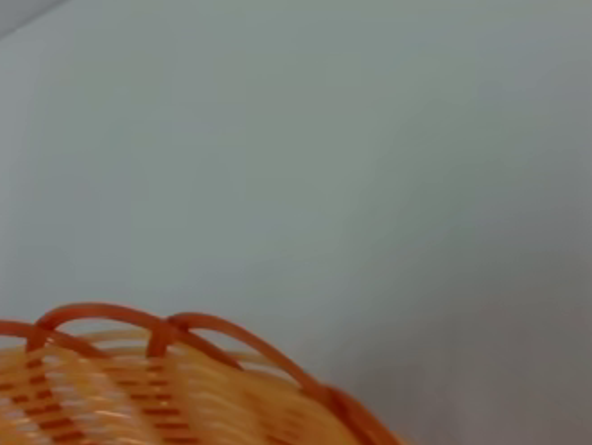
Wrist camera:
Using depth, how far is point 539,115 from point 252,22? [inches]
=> 5.5
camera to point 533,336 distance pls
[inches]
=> 10.3
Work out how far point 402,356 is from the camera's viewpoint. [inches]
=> 11.2
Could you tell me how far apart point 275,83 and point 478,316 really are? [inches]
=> 5.1
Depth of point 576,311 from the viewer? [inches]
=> 10.1
